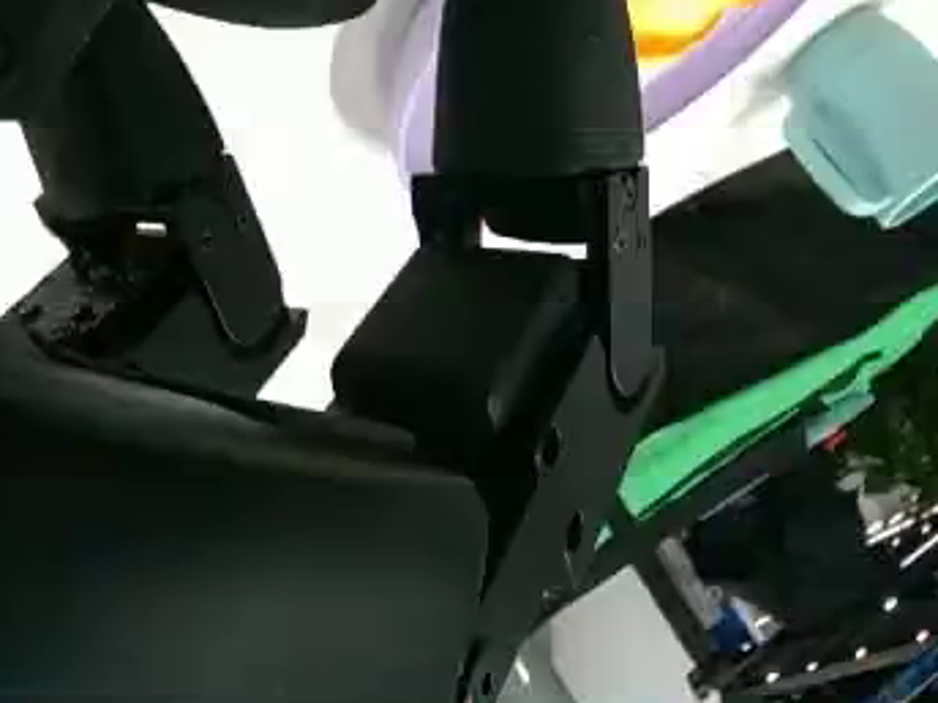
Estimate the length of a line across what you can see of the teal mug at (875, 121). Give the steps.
True size ≈ 8.7 cm
Opposite edges: (815, 182), (936, 61)
Size in pixels = sqrt((936 - 815)^2 + (182 - 61)^2) = 171 px
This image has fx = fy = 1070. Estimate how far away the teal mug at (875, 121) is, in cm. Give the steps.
Distance = focal length * true size / size in pixels = 1070 * 8.7 / 171 = 54.4 cm
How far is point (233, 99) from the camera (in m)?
0.279
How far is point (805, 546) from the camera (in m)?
3.643
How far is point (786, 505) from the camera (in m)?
3.675
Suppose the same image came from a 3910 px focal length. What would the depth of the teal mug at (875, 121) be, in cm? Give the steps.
Distance = focal length * true size / size in pixels = 3910 * 8.7 / 171 = 198.9 cm
